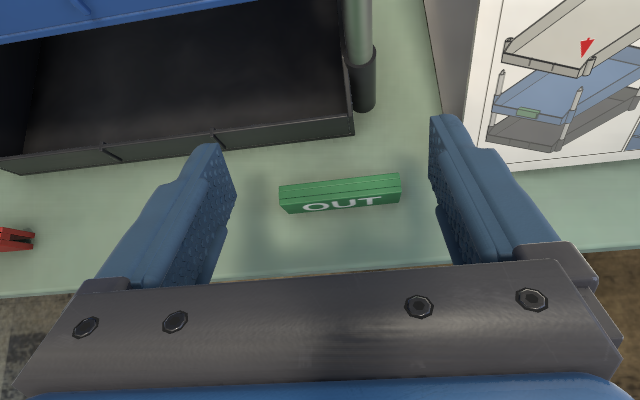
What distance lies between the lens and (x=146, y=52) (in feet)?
0.908

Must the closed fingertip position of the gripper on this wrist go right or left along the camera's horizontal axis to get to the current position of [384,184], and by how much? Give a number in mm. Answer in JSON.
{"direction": "right", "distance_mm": 34}

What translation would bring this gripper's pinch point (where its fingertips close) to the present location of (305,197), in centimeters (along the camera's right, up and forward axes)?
(-1.1, -1.6, 5.4)

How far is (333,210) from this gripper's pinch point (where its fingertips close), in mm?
79

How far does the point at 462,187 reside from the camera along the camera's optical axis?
0.101m

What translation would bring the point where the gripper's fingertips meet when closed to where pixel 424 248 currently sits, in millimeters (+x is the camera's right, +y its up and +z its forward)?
(60, -46, 61)

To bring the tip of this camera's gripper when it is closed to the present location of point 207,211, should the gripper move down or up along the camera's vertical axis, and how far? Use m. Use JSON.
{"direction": "down", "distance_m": 0.022}

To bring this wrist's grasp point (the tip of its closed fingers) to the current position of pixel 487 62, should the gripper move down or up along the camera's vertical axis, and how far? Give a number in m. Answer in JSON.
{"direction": "up", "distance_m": 0.046}

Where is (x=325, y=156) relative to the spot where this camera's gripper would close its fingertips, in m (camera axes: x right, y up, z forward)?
(0.001, 0.011, 0.085)

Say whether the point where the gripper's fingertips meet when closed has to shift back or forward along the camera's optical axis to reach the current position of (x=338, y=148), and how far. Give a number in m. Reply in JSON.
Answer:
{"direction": "forward", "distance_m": 0.085}

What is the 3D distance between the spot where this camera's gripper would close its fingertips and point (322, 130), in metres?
0.079

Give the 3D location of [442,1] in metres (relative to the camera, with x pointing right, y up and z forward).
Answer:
(0.085, 0.138, 0.251)

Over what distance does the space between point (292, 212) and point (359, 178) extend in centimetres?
4.9

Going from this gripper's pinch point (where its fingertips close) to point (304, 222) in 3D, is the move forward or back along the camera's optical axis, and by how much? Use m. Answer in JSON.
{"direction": "forward", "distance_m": 0.076}

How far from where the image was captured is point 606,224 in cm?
20.2

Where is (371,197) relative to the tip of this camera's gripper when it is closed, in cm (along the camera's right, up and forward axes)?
(2.7, -1.6, 5.3)

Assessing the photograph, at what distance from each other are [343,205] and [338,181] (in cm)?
1.9

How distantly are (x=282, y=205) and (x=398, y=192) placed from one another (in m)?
0.066

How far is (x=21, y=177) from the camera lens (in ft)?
0.882

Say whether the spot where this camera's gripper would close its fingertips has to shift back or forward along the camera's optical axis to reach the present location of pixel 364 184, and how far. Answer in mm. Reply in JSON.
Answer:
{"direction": "forward", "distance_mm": 51}
